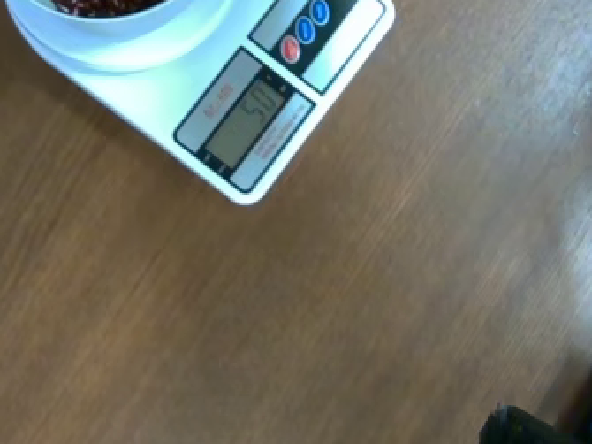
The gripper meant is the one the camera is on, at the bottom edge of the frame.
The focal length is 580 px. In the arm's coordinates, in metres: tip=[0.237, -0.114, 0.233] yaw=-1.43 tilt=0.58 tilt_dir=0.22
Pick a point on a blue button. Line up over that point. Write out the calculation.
Blue button: at (318, 7)
Spot straight below the gripper: (238, 337)
Gap right in the picture ≈ 0.046 m
Gap up in the picture ≈ 0.192 m
Picture right, in the arm's axes = (cos(yaw), sin(yaw)) = (cos(-1.43), sin(-1.43)) = (0.140, -0.990)
Picture up, in the arm's axes = (-sin(yaw), cos(yaw)) = (0.990, 0.140)
Move = gap right * picture right + gap up * picture up = 0.046 * (0.140, -0.990) + 0.192 * (0.990, 0.140) = (0.197, -0.019) m
New position = tip + move = (0.237, -0.114) + (0.197, -0.019) = (0.434, -0.133) m
Length of the move = sqrt(0.197^2 + (-0.019)^2) = 0.198 m
Already lined up (within 0.02 m)? 0.198 >= 0.02, so no
